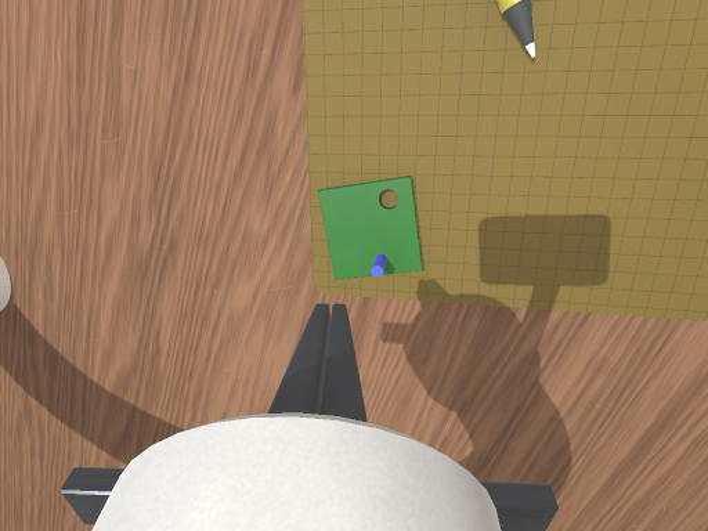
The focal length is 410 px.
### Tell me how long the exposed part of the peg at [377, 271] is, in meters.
approximately 0.026 m

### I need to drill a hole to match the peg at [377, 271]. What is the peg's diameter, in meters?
approximately 0.008 m

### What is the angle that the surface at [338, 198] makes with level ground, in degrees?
approximately 0 degrees

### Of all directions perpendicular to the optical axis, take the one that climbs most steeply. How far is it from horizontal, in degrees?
approximately 22 degrees

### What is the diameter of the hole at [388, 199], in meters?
approximately 0.014 m

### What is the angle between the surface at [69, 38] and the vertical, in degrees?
approximately 90 degrees

